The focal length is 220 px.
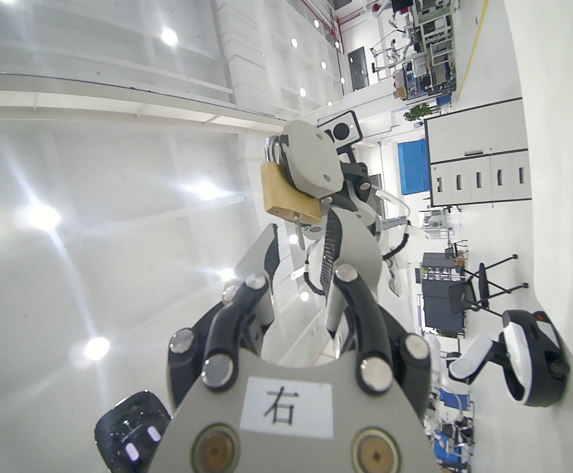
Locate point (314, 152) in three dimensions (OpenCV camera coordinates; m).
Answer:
(0.021, -0.047, 0.149)

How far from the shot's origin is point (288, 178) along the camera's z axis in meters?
0.136

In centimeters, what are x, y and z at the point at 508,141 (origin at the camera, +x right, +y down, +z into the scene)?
(154.8, -53.7, 136.0)

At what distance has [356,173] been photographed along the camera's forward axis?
174 millimetres

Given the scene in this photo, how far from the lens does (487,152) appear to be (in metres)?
1.442

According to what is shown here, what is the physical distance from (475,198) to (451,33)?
15.099ft

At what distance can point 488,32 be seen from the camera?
221.7 centimetres

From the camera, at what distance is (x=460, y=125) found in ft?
4.921

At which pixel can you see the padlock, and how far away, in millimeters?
[286,192], 133 millimeters

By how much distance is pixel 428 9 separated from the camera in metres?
3.376

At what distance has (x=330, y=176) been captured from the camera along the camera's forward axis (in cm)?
14.6

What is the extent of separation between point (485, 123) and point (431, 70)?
14.521 ft

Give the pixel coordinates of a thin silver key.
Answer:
[299,233]

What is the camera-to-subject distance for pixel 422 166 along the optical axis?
1.828 m

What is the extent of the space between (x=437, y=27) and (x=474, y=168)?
4.340m
